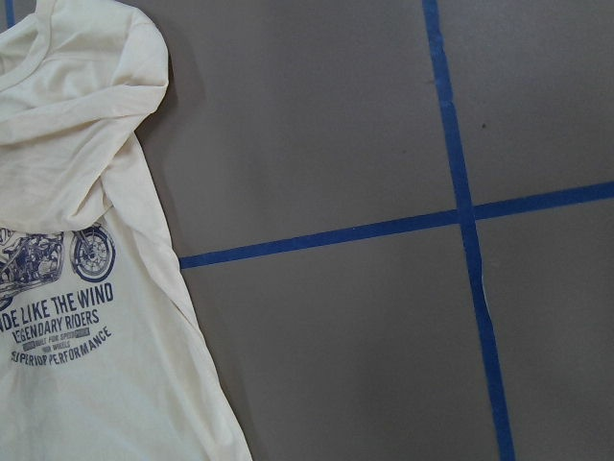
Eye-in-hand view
Quick one: how much further out is the surface at column 124, row 40 than the surface at column 415, row 197, in mm? 70 mm
How far are the surface at column 298, row 213 and the surface at column 16, row 179 from each other, in mm? 296 mm
Say the depth of the surface at column 16, row 179. (Unit: mm) 435 mm
Has the surface at column 266, row 72 got more than 700 mm of space between it and the camera? Answer yes or no. no
camera to the surface at column 298, row 213 distance pls
(Unit: mm) 344 mm
How far into the scene is the surface at column 318, row 238, counting from the camera, in mm? 338 mm
What's the depth of the surface at column 361, row 254 in this frame, in mm? 327 mm
